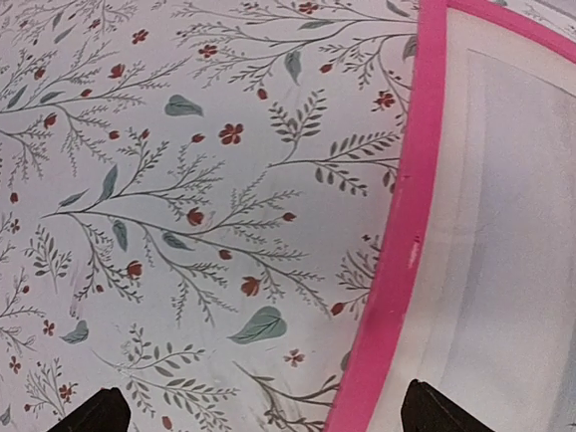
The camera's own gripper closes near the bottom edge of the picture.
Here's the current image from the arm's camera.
Question: The distance from the gripper fingertips to the pink strip at (382, 323) is what (inches)? Spell it out.
Answer: Four inches

